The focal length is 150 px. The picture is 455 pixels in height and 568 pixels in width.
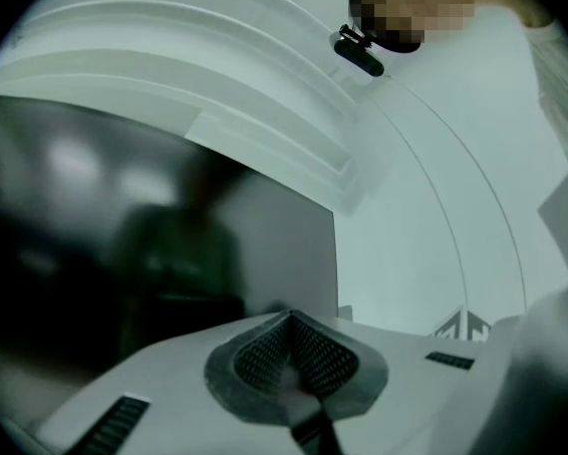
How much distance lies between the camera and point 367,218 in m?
0.885

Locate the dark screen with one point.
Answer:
[116,239]

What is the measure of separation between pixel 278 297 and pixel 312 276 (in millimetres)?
58

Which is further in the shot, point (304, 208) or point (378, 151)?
point (378, 151)

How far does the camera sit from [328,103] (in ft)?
3.618

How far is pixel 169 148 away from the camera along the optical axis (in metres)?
0.105

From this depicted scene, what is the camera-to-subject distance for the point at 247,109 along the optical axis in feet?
2.326

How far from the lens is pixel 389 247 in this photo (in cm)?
75.0

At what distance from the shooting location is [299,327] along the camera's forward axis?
91mm

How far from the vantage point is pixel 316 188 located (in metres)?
0.847

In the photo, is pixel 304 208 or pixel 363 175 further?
pixel 363 175

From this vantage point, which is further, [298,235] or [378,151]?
[378,151]

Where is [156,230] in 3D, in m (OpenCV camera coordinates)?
(-0.092, 0.001, 0.090)

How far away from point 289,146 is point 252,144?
257 mm

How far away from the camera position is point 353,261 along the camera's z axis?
83.9 centimetres

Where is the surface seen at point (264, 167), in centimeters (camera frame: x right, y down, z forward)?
(-8.9, -27.3, 66.1)

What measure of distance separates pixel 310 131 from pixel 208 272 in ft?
3.344

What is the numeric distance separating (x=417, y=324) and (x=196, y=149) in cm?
103.0
